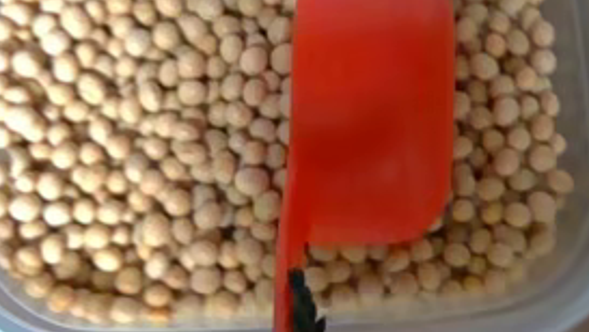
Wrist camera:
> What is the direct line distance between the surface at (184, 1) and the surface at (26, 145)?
2.0in
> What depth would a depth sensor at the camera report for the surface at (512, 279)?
6.5in
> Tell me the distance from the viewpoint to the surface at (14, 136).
6.4in
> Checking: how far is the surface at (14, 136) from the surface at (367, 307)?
3.6in
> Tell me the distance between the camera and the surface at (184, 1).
6.8in
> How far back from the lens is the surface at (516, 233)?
6.6in
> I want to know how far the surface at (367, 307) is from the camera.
6.5in
